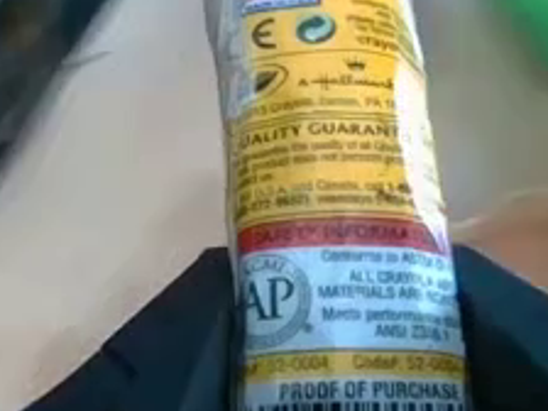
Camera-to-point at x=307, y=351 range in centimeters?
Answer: 8.3
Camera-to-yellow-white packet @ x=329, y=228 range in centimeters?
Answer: 9.1
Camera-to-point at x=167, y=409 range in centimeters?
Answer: 6.4
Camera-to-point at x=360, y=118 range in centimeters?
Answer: 9.9
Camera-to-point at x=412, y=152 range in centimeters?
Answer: 9.9
